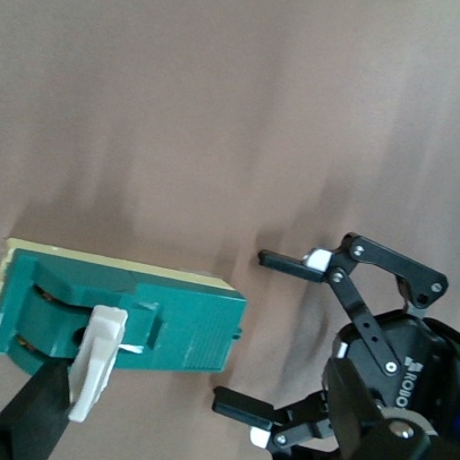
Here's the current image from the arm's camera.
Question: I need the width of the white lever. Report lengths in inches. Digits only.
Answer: 0.5

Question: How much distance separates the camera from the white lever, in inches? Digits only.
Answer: 5.8

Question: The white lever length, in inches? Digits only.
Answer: 1.5

